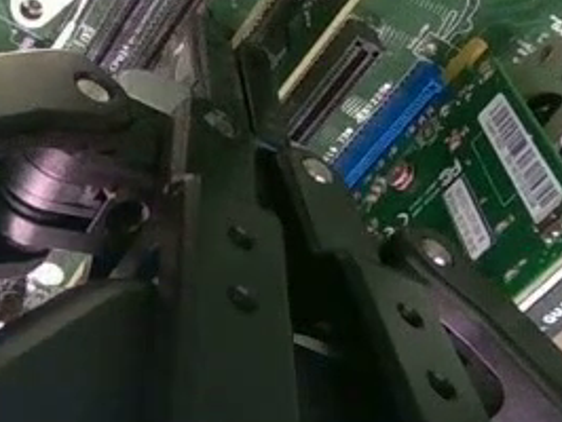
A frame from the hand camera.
(1) Tell me: the spot at pixel (322, 182) or the spot at pixel (108, 418), which is nearer the camera?
Solution: the spot at pixel (108, 418)
(2) Could you estimate how far the spot at pixel (296, 125) is from the camera, in centimeters?
Solution: 20.2 cm
(3) Report the depth value at the spot at pixel (309, 36). I need it in centimeters.
Solution: 17.1 cm
(4) Please estimate how far the spot at pixel (472, 155) lies from the spot at pixel (108, 418). I need it in centimeters.
Solution: 11.5 cm
